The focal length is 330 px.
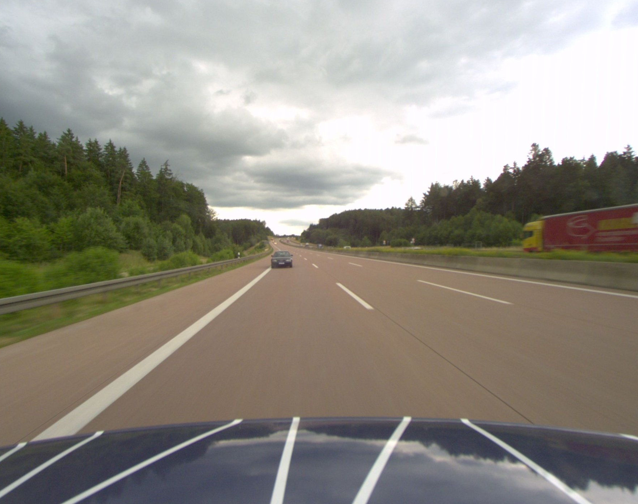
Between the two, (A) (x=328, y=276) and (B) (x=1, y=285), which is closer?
(B) (x=1, y=285)

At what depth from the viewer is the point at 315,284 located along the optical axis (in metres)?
14.9

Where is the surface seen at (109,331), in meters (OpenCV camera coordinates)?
(-4.54, 1.72, 6.77)

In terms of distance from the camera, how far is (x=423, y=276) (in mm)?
17509

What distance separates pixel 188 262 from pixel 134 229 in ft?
176

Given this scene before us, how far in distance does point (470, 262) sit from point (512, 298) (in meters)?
10.1

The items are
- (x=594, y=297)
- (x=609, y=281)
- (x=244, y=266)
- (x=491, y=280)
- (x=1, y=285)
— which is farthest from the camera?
(x=244, y=266)

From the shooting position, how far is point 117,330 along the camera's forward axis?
6804mm

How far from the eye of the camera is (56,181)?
58874 millimetres

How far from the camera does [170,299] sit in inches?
444

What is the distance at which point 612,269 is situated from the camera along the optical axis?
11138 millimetres

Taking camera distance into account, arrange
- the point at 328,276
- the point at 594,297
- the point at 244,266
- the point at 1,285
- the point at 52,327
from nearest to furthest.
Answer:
the point at 52,327 < the point at 1,285 < the point at 594,297 < the point at 328,276 < the point at 244,266

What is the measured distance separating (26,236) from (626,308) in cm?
5119

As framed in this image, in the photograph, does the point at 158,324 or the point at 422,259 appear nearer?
the point at 158,324

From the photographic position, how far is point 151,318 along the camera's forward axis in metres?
8.02

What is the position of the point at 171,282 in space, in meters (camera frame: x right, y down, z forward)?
(-6.95, 1.46, 14.85)

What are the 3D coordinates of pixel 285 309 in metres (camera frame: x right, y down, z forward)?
(-0.96, 1.57, 8.85)

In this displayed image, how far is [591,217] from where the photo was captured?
25.4 metres

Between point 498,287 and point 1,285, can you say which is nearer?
point 1,285

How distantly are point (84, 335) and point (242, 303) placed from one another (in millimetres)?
4287

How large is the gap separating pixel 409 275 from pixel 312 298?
8717 millimetres

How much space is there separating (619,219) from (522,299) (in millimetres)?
19853

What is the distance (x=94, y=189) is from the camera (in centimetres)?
7585
